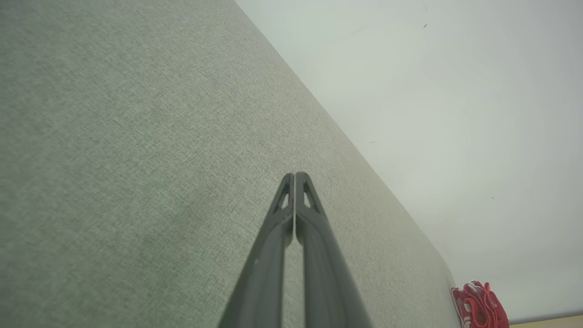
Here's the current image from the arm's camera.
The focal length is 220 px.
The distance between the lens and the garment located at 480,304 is 45.8 centimeters.
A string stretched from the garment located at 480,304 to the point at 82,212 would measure 68.0 centimeters.
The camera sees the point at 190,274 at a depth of 13.6 centimeters.
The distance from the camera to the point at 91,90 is 13.4 centimeters.
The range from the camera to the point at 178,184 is 15.1 centimeters.
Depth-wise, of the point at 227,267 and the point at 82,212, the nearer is the point at 82,212.
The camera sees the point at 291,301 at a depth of 17.6 centimeters.
